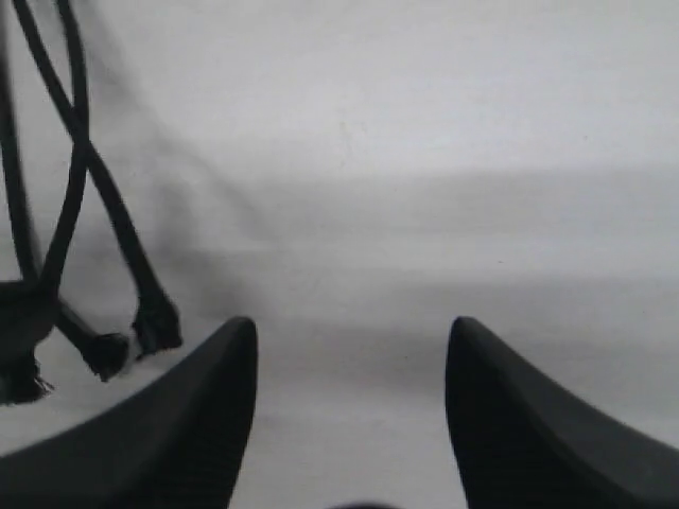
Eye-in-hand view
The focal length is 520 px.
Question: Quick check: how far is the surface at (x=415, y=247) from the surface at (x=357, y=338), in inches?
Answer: ~2 inches

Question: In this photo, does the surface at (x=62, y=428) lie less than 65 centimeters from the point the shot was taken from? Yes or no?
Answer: Yes.

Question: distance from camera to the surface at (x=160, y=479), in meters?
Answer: Depth: 0.06 meters.

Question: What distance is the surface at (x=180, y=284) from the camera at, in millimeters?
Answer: The depth is 257 millimeters.

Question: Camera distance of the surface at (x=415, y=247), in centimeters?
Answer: Looks like 22 centimeters.

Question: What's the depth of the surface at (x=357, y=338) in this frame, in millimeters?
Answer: Depth: 236 millimeters.

